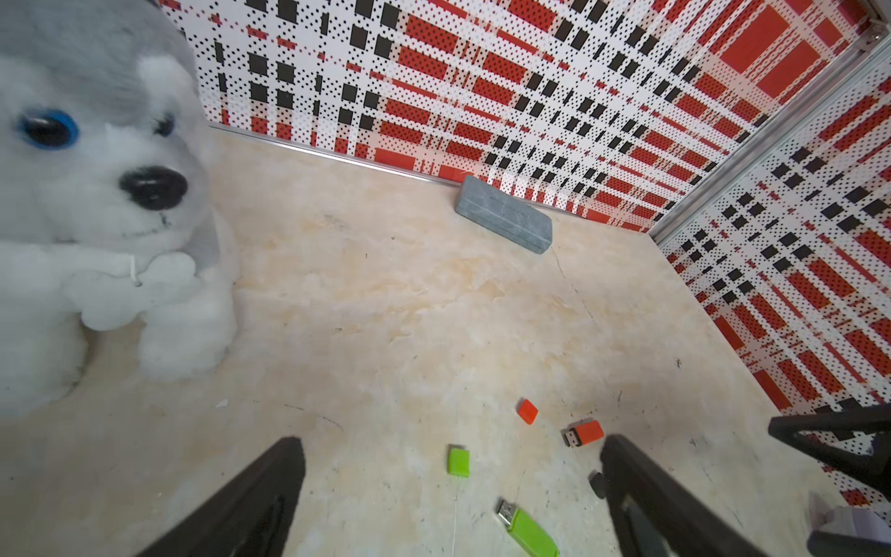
How much should the hand move up or down, in its own frame, to line up with the green USB drive?
down by 0.202 m
what's the side-to-side gap from the fingers to the green USB drive
right by 0.060 m
What's the forward offset of the green USB drive from the fingertips along the tool axis?
roughly 0.077 m
